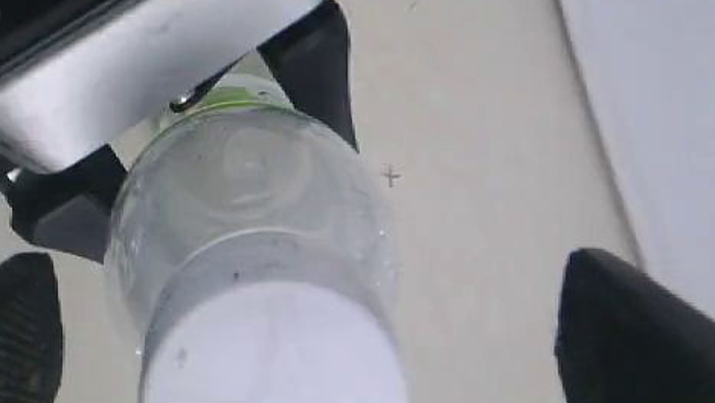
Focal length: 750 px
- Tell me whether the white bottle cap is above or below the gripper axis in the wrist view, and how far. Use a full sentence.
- In the tool frame, the white bottle cap's up/down displacement from the approach line is 5 mm down.
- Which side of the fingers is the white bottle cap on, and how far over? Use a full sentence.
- Relative to the jaws, the side-to-side position of the white bottle cap is 6 mm left.
